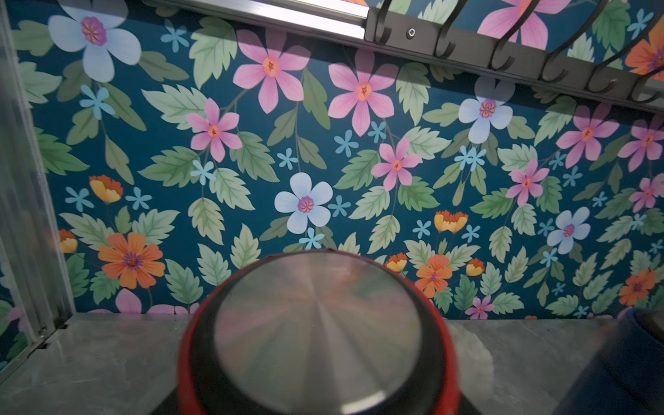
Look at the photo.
(1) Which is closer to where the photo was taken from, the surface at (85, 270) or the surface at (530, 333)?
Solution: the surface at (85, 270)
(2) Of the surface at (393, 167) and the surface at (330, 85), is the latter farther from the camera? Answer yes or no.
Solution: no
(3) What is the distance between the camera and the surface at (93, 223) in centimeters? A rough figure will do.
Solution: about 32 centimetres
(4) What's the camera's distance to the surface at (481, 135) in centimeters? A rough figure will do.
Solution: about 35 centimetres
(5) Compute the norm of the vector from the surface at (530, 333) to the surface at (393, 167). [centimeters] A rough figure will do.
Solution: about 41 centimetres
(6) Guess how far the surface at (296, 187) is from the lens. [centimeters] A rough figure will do.
Solution: about 34 centimetres
(7) What's the 3D distance the surface at (296, 187) to the surface at (330, 85) in centimeters? A rough figure will do.
Solution: about 14 centimetres
